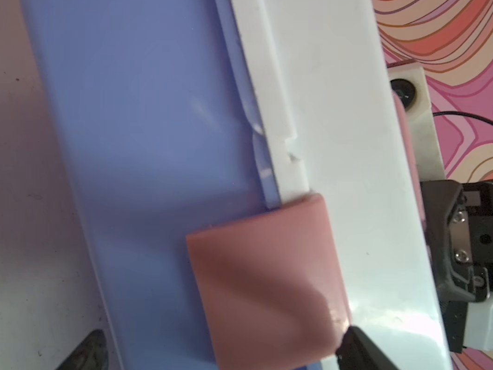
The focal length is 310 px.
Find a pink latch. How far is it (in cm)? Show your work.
Position in the image: (261, 297)
Opposite edges: (253, 217), (293, 369)
Size in the image = sqrt((293 - 253)**2 + (369 - 217)**2) = 157 px
Real size ~ 4.5 cm
Depth = focal length * real size / size in the image = 310 * 4.5 / 157 = 8.9 cm
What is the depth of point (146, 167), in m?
0.098
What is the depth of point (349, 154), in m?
0.103
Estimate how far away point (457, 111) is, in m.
0.547
